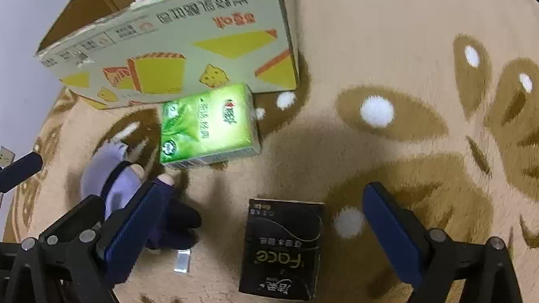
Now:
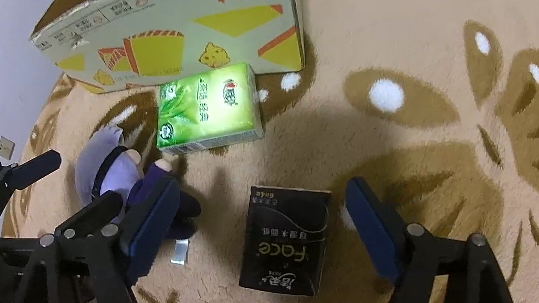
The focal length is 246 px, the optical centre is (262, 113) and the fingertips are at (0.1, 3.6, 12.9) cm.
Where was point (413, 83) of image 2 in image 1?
[403, 98]
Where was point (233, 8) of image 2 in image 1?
[231, 33]
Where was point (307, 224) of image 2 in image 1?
[302, 234]
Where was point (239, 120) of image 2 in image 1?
[238, 137]
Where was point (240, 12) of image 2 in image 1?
[237, 37]
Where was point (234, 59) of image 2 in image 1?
[232, 79]
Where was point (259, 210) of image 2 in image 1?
[257, 221]
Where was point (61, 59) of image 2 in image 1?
[66, 76]
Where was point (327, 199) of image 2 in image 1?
[321, 210]
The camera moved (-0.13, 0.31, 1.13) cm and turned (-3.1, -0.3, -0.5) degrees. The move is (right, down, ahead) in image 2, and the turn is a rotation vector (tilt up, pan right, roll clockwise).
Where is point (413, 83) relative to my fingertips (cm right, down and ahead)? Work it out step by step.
In image 1: (403, 98)
Lens distortion: too large to triangulate
Depth by eye ≈ 16.1 cm
Right of the camera ≈ 11.5 cm
Down from the camera ≈ -2.4 cm
From the fingertips = (right, down, depth) − fingertips = (11.5, -2.4, 16.1) − (0.1, 3.6, 12.9) = (11.4, -6.0, 3.2) cm
Would closing now pinch that exact spot? no
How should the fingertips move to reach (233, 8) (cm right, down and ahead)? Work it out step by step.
In image 1: (231, 33)
Lens distortion: too large to triangulate
Depth by eye ≈ 13.3 cm
Right of the camera ≈ -1.7 cm
Down from the camera ≈ -6.1 cm
From the fingertips = (right, down, depth) − fingertips = (-1.7, -6.1, 13.3) − (0.1, 3.6, 12.9) = (-1.8, -9.7, 0.4) cm
Would closing now pinch that exact spot? no
